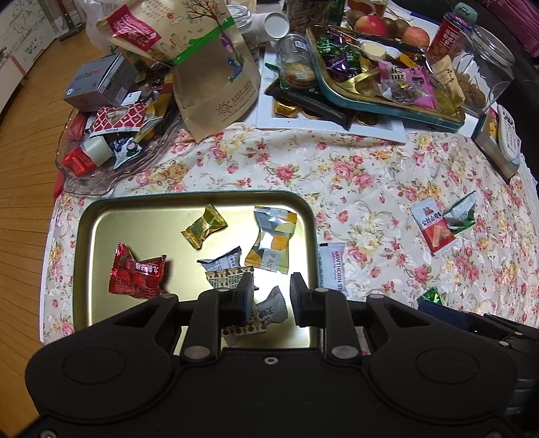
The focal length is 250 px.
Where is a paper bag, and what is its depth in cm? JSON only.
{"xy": [195, 37], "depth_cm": 24.0}
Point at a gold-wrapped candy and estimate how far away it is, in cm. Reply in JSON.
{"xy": [212, 221], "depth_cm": 29.1}
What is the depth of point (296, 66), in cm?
33.5
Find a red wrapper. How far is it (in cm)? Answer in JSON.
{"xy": [135, 279], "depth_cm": 25.1}
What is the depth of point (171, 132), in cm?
32.0
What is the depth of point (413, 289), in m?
0.280
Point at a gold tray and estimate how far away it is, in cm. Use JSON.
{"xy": [150, 224], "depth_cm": 29.8}
